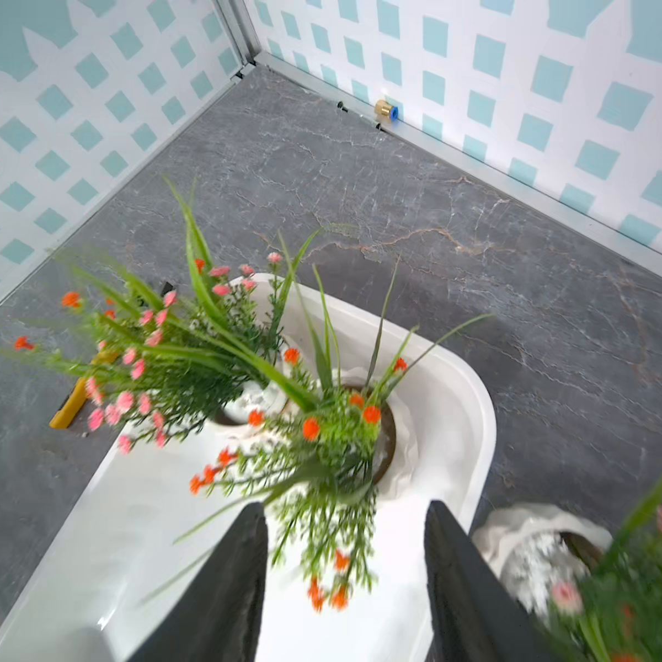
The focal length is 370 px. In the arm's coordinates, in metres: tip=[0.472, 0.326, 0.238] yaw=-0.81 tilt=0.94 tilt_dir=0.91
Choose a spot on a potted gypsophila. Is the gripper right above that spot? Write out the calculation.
Potted gypsophila: at (626, 601)
Where the gripper would land: (401, 526)
Offset right in the picture ≈ 0.096 m
Offset up in the picture ≈ -0.022 m
Picture right, in the arm's axes = (cos(yaw), sin(yaw)) = (cos(-0.81), sin(-0.81)) = (0.689, -0.724)
Picture up, in the arm's axes = (-sin(yaw), cos(yaw)) = (0.724, 0.689)
Move = offset right × picture right + offset up × picture up = 0.096 × (0.689, -0.724) + (-0.022) × (0.724, 0.689) = (0.050, -0.085) m
New position = tip + move = (0.472, 0.326) + (0.050, -0.085) = (0.522, 0.241) m
Distance to move = √(0.050² + (-0.085)²) = 0.099 m
Lined up (within 0.02 m)? 0.099 ≥ 0.02, so no
